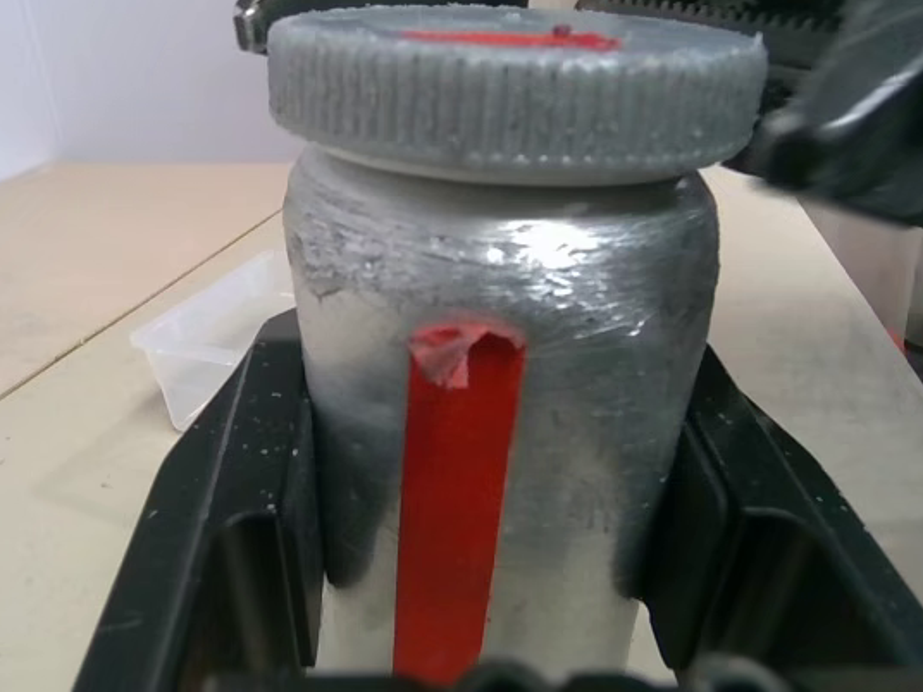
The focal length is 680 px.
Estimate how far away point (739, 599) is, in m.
0.062
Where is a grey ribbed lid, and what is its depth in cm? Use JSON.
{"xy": [464, 93], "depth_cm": 5.1}
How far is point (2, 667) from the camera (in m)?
0.165
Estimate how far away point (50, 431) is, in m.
0.263
